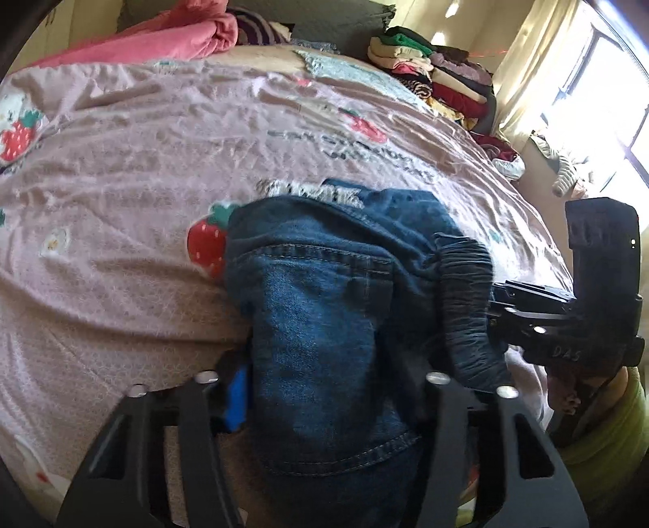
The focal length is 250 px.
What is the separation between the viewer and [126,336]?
0.095 metres

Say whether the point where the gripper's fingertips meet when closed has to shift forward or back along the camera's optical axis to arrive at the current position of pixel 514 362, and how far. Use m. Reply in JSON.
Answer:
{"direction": "forward", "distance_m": 0.028}

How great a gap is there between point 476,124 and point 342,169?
191.8 cm

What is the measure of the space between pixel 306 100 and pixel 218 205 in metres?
0.276

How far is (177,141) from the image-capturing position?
0.627 ft

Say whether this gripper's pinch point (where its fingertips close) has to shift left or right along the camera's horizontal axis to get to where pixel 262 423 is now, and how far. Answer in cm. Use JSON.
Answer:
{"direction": "left", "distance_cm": 2.2}

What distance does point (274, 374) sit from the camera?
0.281 feet

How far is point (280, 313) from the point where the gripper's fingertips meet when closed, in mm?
42

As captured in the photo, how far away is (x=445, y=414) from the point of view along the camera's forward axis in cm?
5.5

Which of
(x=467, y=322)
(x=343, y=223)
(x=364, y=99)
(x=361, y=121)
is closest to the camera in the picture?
(x=467, y=322)

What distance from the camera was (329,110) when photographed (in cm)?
32.7

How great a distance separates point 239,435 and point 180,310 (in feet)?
0.226

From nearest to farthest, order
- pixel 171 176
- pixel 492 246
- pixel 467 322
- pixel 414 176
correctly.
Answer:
pixel 467 322 → pixel 171 176 → pixel 492 246 → pixel 414 176

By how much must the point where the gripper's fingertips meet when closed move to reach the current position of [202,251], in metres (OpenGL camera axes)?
(-0.073, 0.044, -0.010)

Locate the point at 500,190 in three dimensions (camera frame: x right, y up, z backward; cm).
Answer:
(33.8, 14.5, -37.0)

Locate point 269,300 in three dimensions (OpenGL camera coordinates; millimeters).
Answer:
(-21, -14, -98)

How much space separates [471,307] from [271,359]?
95 mm

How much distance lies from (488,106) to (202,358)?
214.6 centimetres

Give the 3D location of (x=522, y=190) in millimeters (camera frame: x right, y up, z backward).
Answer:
(1392, 530, -1258)

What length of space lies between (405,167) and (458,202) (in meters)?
0.088

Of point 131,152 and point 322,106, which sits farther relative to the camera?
point 322,106

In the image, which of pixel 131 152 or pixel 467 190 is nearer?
pixel 131 152

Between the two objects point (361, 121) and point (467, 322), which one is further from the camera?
point (361, 121)

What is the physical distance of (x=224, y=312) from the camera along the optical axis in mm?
121

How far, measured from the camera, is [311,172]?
0.713 ft

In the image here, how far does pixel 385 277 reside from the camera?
111 millimetres

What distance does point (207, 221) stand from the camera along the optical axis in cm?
15.6
